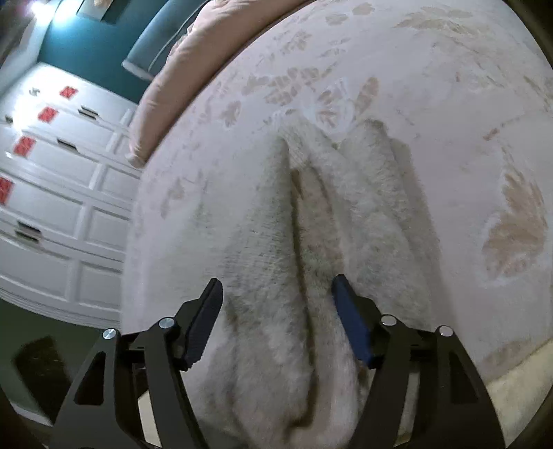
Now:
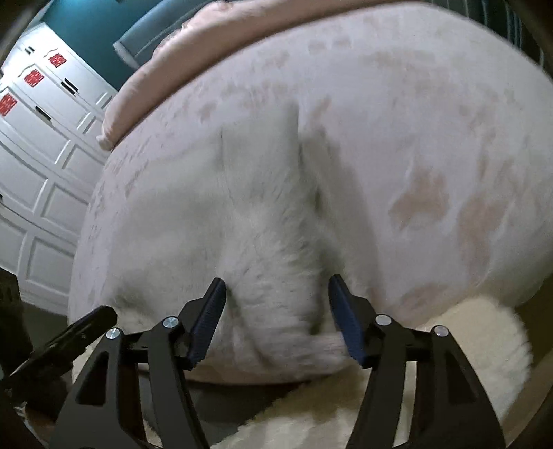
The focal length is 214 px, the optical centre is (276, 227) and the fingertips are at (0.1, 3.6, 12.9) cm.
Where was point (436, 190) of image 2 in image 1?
[533, 205]
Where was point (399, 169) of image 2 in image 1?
[488, 169]
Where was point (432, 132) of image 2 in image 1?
[512, 111]
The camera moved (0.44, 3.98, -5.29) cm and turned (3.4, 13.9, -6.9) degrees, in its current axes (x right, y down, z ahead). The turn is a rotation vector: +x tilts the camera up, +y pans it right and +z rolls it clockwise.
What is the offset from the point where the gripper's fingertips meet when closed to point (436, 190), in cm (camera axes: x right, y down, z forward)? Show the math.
Same point in image 1: (533, 205)
Lens distortion: too large to triangulate
Estimated depth ≈ 14.8 cm
Right of the camera ≈ 14.1 cm
Down from the camera ≈ -3.2 cm
From the fingertips = (right, down, depth) − fingertips = (14.1, -3.2, 14.8) − (0.1, 3.6, 12.9) = (14.0, -6.8, 1.9) cm
Between the fingers? no
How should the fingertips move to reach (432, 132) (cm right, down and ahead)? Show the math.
Same point in image 1: (512, 111)
Lens distortion: too large to triangulate
Estimated depth ≈ 16.7 cm
Right of the camera ≈ 16.9 cm
Down from the camera ≈ -10.2 cm
From the fingertips = (right, down, depth) − fingertips = (16.9, -10.2, 16.7) − (0.1, 3.6, 12.9) = (16.8, -13.8, 3.8) cm
Between the fingers? no
